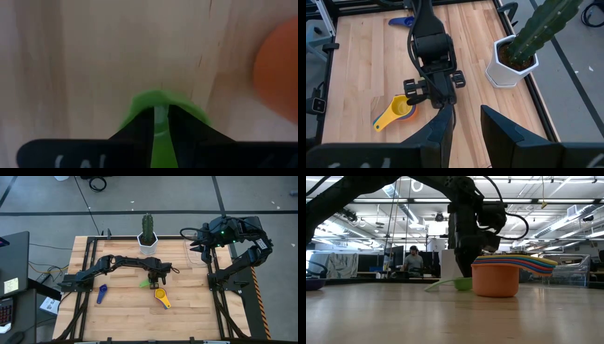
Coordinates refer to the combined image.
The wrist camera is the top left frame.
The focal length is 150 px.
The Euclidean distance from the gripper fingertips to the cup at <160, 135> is 21 mm.
